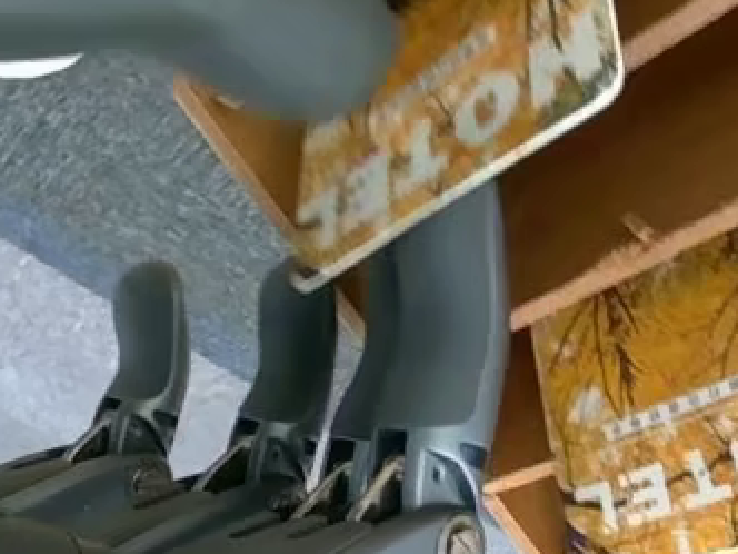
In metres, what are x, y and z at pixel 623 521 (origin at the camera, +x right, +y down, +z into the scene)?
(0.039, 0.038, 0.150)

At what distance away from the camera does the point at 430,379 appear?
13.7 centimetres

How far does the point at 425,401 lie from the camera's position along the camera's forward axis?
136 millimetres

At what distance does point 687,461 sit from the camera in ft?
0.477

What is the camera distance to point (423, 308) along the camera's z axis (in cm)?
13.8

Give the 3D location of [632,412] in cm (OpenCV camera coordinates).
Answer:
(4.2, 2.2, 15.6)

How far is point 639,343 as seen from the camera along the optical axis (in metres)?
0.159

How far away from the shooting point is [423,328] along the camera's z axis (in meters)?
0.138

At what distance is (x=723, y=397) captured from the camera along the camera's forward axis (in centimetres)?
14.5

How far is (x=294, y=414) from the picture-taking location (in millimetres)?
164

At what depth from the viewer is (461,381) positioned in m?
0.137
